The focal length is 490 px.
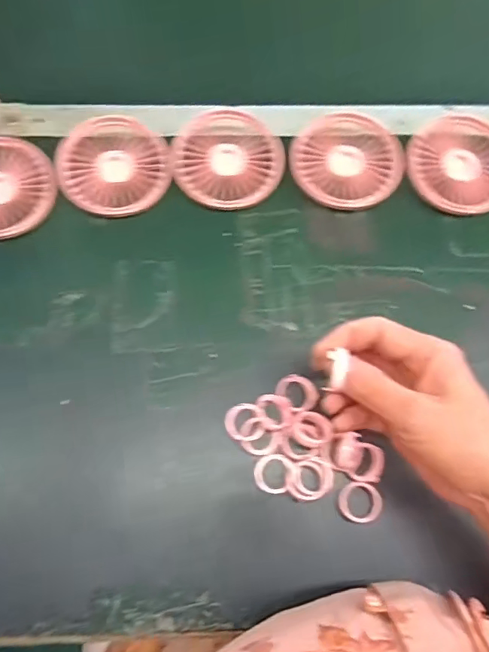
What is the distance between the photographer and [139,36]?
34.57 inches

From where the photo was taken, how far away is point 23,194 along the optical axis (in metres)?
0.412

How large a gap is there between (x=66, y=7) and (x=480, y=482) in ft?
2.971

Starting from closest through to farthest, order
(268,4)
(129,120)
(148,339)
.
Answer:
(148,339), (129,120), (268,4)

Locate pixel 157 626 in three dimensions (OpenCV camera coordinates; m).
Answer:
(-0.059, 0.203, 0.322)

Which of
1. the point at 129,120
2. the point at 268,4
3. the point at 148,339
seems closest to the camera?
the point at 148,339

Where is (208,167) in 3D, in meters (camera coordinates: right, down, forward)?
(-0.030, -0.133, 0.423)

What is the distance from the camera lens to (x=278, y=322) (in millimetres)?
393

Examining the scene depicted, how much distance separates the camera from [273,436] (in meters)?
0.356

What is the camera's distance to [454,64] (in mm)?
953

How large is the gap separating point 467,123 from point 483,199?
0.075m

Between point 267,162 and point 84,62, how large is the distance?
1.969ft

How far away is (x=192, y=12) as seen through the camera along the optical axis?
88.5cm

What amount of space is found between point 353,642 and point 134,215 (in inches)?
13.37

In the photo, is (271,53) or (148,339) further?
(271,53)

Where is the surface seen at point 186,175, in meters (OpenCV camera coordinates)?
(-0.048, -0.125, 0.420)

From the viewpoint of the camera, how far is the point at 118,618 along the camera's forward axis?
32.2 centimetres

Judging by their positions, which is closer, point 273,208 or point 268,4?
point 273,208

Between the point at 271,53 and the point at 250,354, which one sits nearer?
the point at 250,354

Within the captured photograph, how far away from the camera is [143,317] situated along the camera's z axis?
1.285 ft

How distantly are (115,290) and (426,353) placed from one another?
24.1 centimetres

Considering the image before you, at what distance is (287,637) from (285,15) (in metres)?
0.960

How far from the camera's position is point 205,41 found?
0.909 metres
